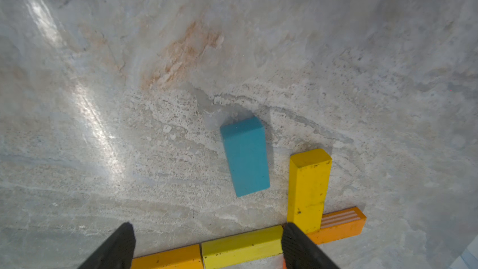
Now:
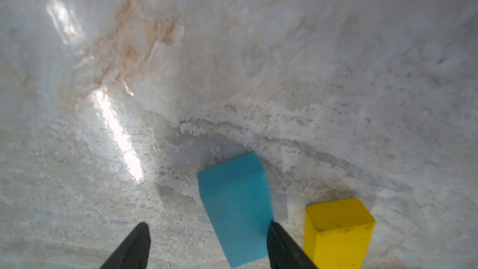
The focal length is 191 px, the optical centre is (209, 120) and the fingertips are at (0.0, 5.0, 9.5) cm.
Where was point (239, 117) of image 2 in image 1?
[250, 92]
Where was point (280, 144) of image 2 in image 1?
[274, 110]
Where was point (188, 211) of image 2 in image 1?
[211, 163]
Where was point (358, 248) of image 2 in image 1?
[323, 180]
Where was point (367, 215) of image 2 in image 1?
[327, 156]
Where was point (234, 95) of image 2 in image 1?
[248, 78]
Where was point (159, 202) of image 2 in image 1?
[193, 156]
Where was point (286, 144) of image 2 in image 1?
[278, 110]
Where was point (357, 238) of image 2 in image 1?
[322, 172]
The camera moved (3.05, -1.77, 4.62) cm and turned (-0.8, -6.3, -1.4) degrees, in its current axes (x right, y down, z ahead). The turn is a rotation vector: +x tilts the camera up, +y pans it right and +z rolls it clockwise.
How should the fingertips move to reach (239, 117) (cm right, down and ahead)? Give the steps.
Same point in image 1: (250, 92)
Lens distortion: small
Corrected for the turn = (250, 92) rotated by (0.8, 6.3, 1.4) degrees = (273, 90)
Parallax in x = 273 - 239 = 34 px
Pixels from centre = 273 - 209 = 64 px
Depth = (focal length · move right - pixels from centre · move ahead) / parallax = (191 · 3.05 - 64 · 4.62) / 34 = (582.55 - 295.68) / 34 = 286.87 / 34 = 8.4 cm
Right of the camera = (x - centre x) · depth / focal length = (239 - 209) · 8.4 / 191 = 1.3 cm
Down from the camera = (y - centre y) · depth / focal length = (117 - 120) · 8.4 / 191 = -0.1 cm
From the fingertips = (right, down, depth) - fingertips = (1.3, -0.1, 8.4) - (0.0, 5.0, 9.5) = (1.3, -5.1, -1.1) cm
Is that point where the fingertips would close? no
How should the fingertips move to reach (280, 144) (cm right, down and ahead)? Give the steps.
Same point in image 1: (274, 110)
Lens distortion: small
Corrected for the turn = (274, 110) rotated by (0.8, 6.3, 1.4) degrees = (299, 109)
Parallax in y = 109 - 144 = -35 px
Pixels from centre = 109 - 120 = -11 px
Depth = (focal length · move down - pixels from centre · move ahead) / parallax = (191 · (-1.77) - (-11) · 4.62) / (-35) = (-338.07 - (-50.82)) / (-35) = -287.25 / (-35) = 8.2 cm
Right of the camera = (x - centre x) · depth / focal length = (280 - 209) · 8.2 / 191 = 3.0 cm
Down from the camera = (y - centre y) · depth / focal length = (144 - 120) · 8.2 / 191 = 1.0 cm
From the fingertips = (right, down, depth) - fingertips = (3.0, 1.0, 8.2) - (0.0, 5.0, 9.5) = (3.0, -4.0, -1.3) cm
Is that point where the fingertips would close? no
